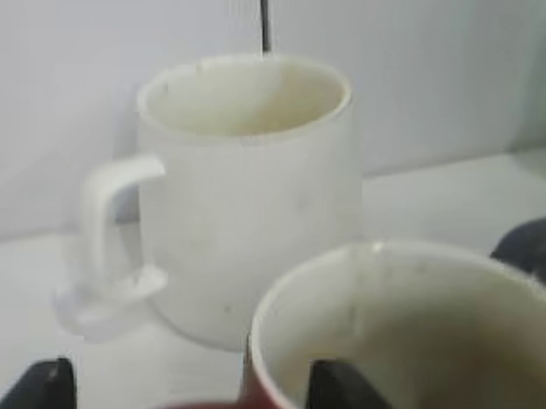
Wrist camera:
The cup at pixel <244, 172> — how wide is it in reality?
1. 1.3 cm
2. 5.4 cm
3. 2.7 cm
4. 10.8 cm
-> 4.
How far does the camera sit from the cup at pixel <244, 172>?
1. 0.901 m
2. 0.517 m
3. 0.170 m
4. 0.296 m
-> 4.
